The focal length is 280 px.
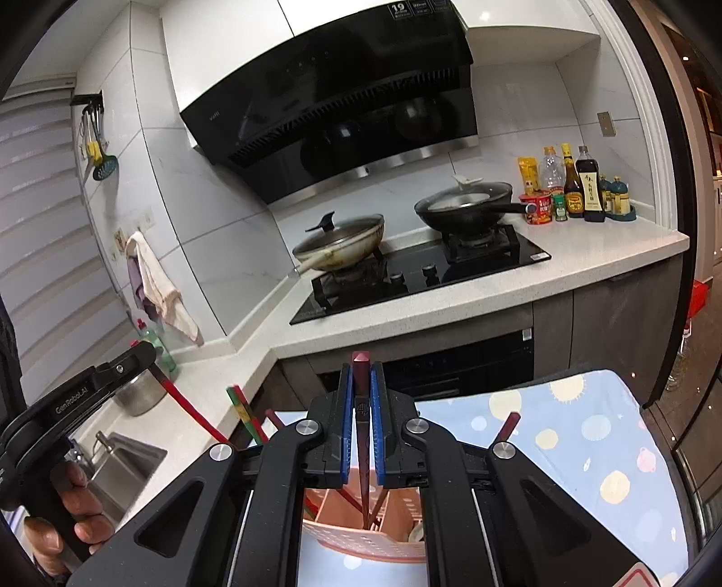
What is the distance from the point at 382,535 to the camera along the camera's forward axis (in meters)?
0.160

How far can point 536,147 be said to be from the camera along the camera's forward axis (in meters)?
0.852

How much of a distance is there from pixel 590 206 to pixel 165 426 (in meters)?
1.428

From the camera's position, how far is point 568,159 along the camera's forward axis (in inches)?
27.32

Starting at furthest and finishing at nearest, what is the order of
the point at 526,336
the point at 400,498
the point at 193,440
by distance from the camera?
the point at 526,336 → the point at 193,440 → the point at 400,498

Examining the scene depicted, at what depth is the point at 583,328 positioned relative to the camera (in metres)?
0.569

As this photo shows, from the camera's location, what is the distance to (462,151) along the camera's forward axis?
36.68 inches

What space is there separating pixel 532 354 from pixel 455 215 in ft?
1.415

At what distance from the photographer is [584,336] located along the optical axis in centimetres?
57.8

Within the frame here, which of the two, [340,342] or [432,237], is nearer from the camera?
[340,342]

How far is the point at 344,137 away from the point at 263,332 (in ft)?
2.345

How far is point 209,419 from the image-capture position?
0.500m

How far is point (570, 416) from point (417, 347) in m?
0.406

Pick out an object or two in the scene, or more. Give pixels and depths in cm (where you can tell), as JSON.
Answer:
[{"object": "pink basket", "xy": [357, 538], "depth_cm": 18.0}, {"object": "blue dotted cloth", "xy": [587, 443]}, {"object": "dark maroon chopstick", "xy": [362, 434]}]

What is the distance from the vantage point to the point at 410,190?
1039 millimetres

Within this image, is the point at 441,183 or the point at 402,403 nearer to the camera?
the point at 402,403

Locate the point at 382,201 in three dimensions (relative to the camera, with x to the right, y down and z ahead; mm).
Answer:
(81, -411, 1078)

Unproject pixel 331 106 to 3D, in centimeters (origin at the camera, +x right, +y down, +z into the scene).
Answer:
(-9.4, -59.0, 68.3)
